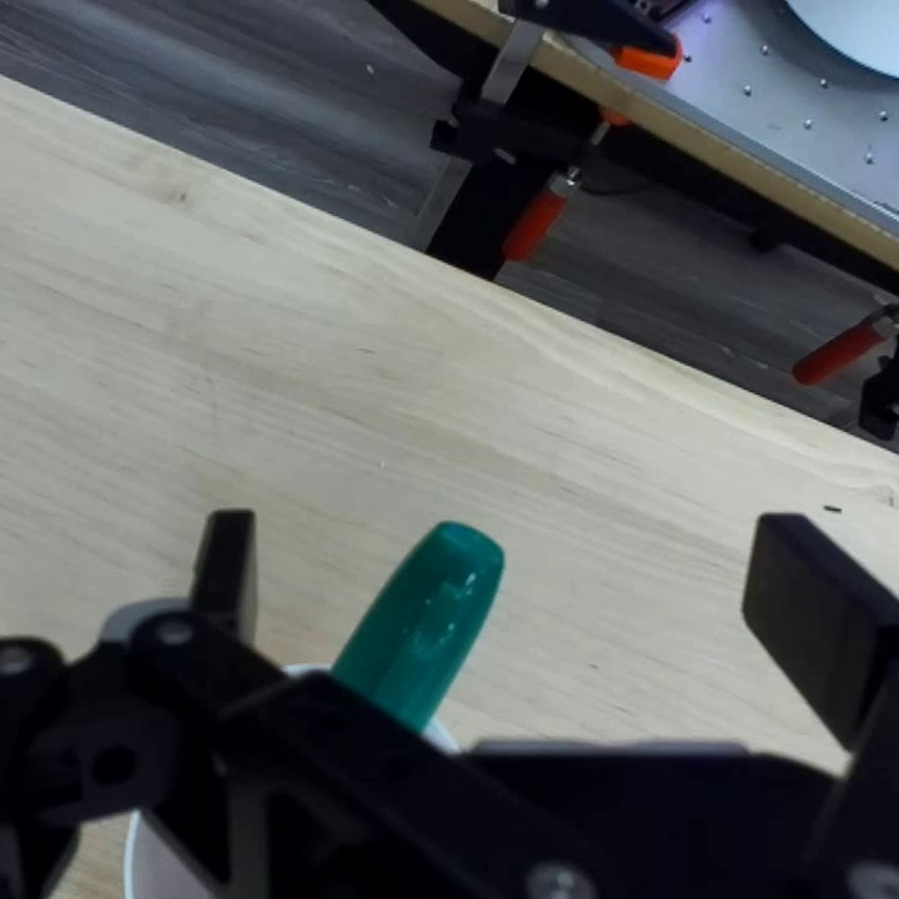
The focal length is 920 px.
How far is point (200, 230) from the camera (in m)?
0.325
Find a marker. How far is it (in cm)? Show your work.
Pixel: (421, 626)
Opposite edges: (383, 589), (472, 646)
Apparent size = √((472 − 383)² + (646 − 589)²) = 106 px
Actual size ≈ 1.9 cm
Distance from the camera = focal length × actual size / apparent size = 920 × 1.9 / 106 = 16.5 cm
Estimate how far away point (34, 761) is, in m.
0.094
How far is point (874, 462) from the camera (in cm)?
34.4
